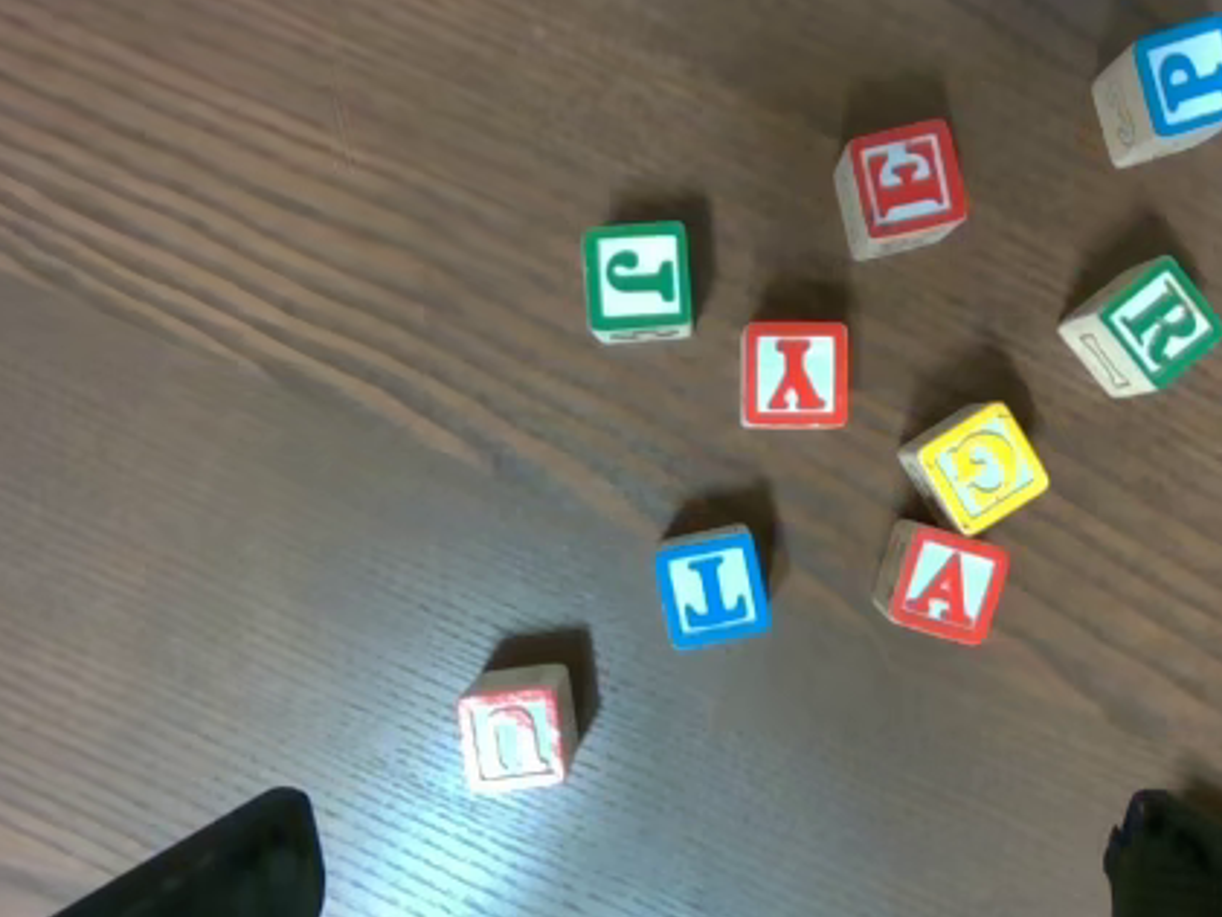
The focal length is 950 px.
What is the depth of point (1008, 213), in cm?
30.2
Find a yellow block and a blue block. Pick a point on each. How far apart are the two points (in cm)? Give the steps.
Yellow block: pixel (982, 468), depth: about 27.8 cm
Blue block: pixel (712, 587), depth: about 27.9 cm
Offset in the image plane: about 8.7 cm
Depth offset = 27.9 - 27.8 = 0.1 cm
Total distance = sqrt(offset in the image plane^2 + depth offset^2) = sqrt(8.7^2 + 0.1^2) = 8.7 cm
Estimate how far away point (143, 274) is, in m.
0.30
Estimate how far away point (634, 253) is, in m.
0.27
